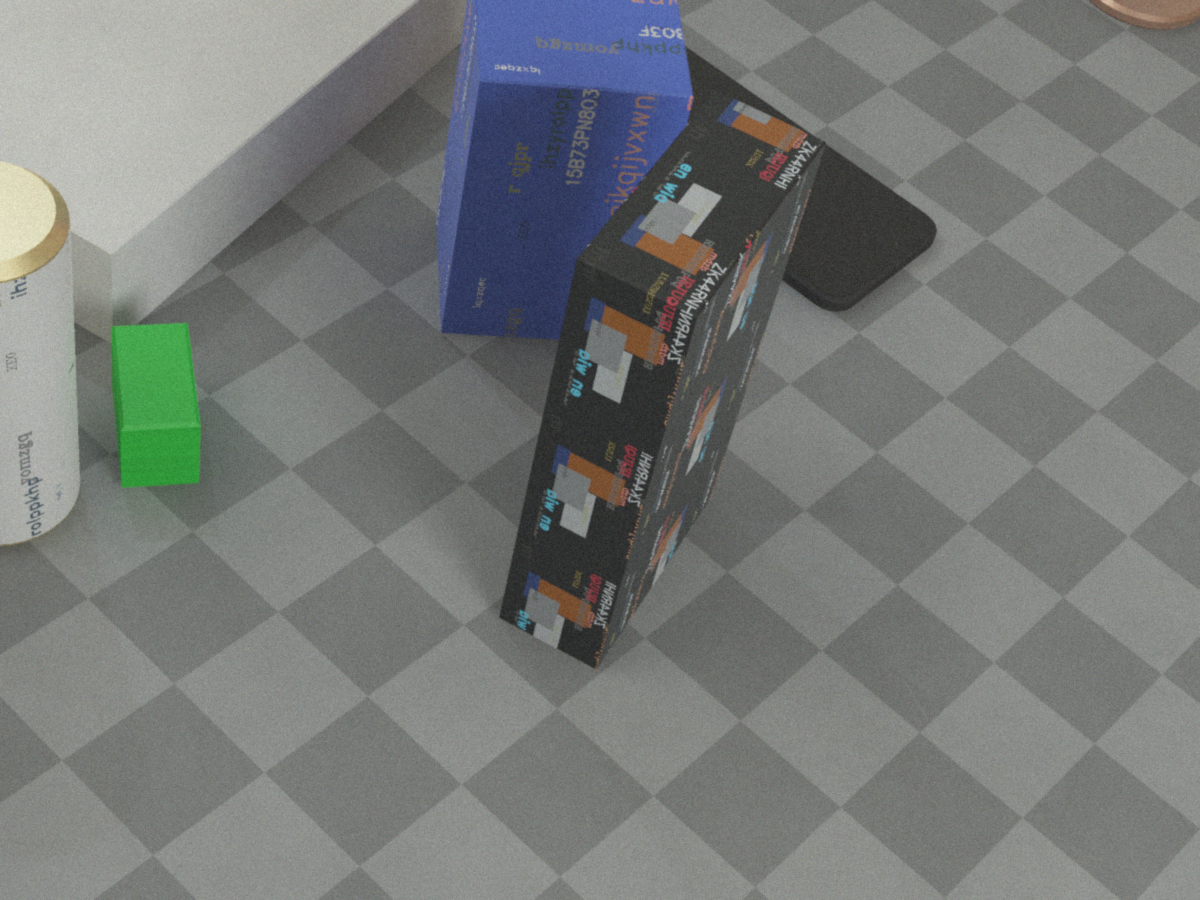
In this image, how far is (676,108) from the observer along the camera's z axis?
0.728 metres

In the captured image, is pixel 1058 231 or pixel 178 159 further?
pixel 1058 231

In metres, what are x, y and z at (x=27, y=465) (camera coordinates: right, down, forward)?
(-0.186, 0.005, 0.679)

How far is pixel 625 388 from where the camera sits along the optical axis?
618 millimetres

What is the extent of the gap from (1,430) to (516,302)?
0.700 feet

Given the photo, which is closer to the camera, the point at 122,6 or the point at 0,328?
the point at 0,328

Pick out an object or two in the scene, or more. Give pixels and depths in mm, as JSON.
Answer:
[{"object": "block", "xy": [155, 405], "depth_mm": 717}]

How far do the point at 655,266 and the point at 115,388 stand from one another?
0.760ft

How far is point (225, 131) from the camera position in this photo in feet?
2.591

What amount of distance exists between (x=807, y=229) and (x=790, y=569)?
0.570 ft

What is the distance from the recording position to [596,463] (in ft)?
2.120

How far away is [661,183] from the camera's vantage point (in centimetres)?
61.8

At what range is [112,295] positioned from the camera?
29.75 inches

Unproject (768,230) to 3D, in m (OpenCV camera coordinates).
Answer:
(0.050, -0.065, 0.624)

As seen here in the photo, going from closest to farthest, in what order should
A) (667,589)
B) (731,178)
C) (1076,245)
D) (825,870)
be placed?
(731,178) → (825,870) → (667,589) → (1076,245)

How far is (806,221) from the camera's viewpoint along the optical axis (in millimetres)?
871

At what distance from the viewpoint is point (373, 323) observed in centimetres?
80.5

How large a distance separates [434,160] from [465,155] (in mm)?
126
